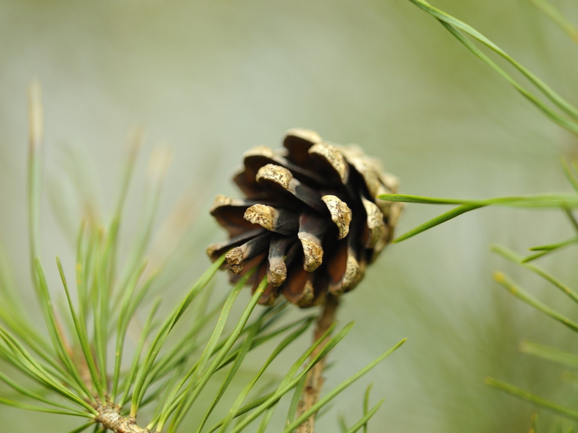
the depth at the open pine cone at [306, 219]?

The open pine cone at [306, 219] sits 5.1 inches from the camera.

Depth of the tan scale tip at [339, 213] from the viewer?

The distance between the lens and the tan scale tip at [339, 213] is 4.8 inches.

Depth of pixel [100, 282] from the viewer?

Pixel [100, 282] is at a depth of 5.3 inches.

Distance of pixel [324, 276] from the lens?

In this image, the depth of pixel [324, 276] is roughly 5.2 inches.

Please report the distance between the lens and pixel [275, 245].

Pixel [275, 245] appears at a camera distance of 4.9 inches.

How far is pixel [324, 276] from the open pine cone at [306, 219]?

distance from pixel [324, 276] to the open pine cone at [306, 219] is roughly 0.6 inches

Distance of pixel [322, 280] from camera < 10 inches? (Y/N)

Y

